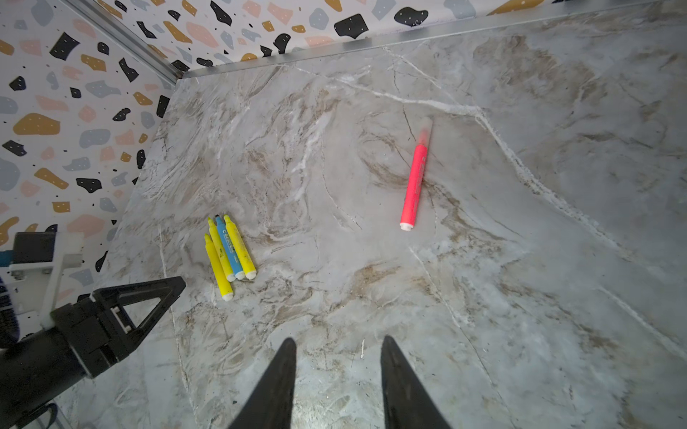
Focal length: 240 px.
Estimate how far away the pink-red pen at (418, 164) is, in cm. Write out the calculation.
Actual size ≈ 14.1 cm
Edge pixels: (406, 230), (428, 117)
Apparent size = √((428 − 406)² + (230 − 117)²) = 115 px
Distance from the camera = focal length × actual size ÷ apparent size = 240 × 14.1 ÷ 115 = 29.4 cm
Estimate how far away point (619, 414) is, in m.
0.182
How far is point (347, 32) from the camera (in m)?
0.422
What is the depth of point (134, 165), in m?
0.622
